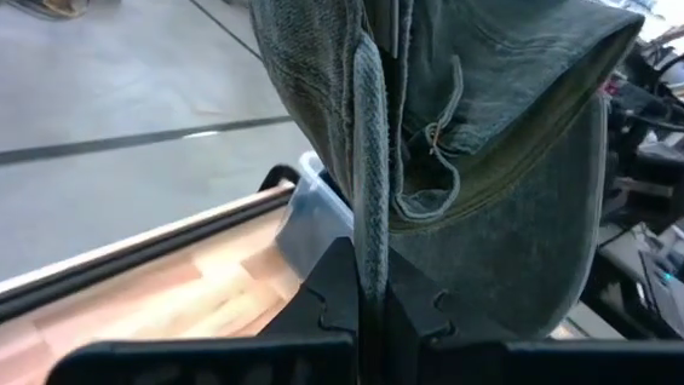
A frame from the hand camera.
1. How far back from the lens is the surface at (13, 383)? Tell me briefly.
Around 0.313m.
2. Along the optical axis, what's the offset from the surface at (295, 59) to the surface at (444, 29)? Tell me briefly.
0.043m.
3. Between the surface at (379, 93) and the surface at (222, 27), what's closest to the camera? Answer in a sentence.
The nearer one is the surface at (379, 93).
4. Find the depth of the surface at (413, 285). Tell me briefly.
Somewhere near 0.079m.
5. In this picture, how far from the camera is the surface at (358, 248)? Tell me briefly.
Depth: 0.085m.
